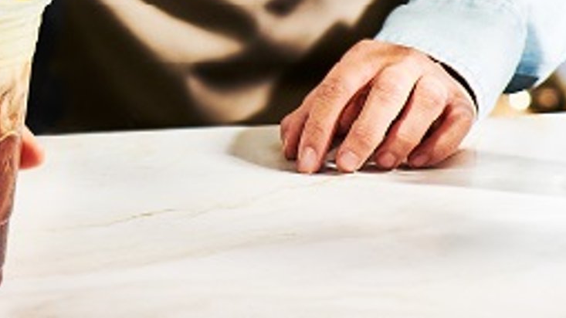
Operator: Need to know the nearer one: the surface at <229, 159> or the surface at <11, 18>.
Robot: The surface at <11, 18>.
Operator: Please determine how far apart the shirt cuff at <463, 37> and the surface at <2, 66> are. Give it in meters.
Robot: 0.375 meters.
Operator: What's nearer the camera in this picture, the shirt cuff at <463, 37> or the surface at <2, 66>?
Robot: The surface at <2, 66>.
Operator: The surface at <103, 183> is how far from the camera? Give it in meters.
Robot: 1.160 meters.
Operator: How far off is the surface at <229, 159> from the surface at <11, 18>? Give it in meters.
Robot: 0.260 meters.
